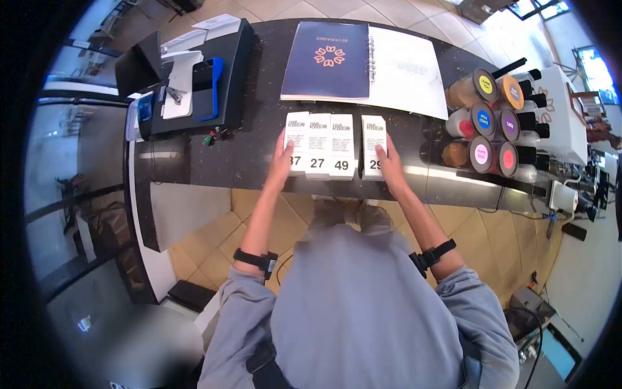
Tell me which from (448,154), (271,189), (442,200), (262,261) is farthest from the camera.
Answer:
(442,200)

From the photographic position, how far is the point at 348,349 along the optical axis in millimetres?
178

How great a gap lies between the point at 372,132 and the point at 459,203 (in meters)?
0.413

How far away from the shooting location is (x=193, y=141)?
564 millimetres

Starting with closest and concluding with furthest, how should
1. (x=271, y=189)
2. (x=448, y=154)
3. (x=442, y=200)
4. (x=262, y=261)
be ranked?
(x=262, y=261), (x=271, y=189), (x=448, y=154), (x=442, y=200)

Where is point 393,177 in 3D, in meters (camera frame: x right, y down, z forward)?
(0.154, -0.045, 0.451)

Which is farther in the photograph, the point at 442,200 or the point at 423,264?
the point at 442,200

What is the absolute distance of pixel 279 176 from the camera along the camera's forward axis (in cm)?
46.7

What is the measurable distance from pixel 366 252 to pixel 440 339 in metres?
0.268

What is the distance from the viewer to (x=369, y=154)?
50.5 centimetres

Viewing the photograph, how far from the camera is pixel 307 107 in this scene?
0.536m

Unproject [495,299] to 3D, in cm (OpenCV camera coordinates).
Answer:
(29.4, 18.0, 22.1)

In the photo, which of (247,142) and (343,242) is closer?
(343,242)

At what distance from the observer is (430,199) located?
23.55 inches

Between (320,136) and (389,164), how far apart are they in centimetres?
18.9

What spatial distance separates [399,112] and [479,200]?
457 mm

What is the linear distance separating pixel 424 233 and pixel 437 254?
2.20 inches

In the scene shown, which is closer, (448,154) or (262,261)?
(262,261)

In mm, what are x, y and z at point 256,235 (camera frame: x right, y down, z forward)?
(-153, 84, 407)

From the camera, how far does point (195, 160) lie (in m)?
0.573

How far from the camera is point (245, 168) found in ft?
1.902

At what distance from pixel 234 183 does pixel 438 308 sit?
0.618 m

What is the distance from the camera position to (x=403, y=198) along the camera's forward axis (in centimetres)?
43.7
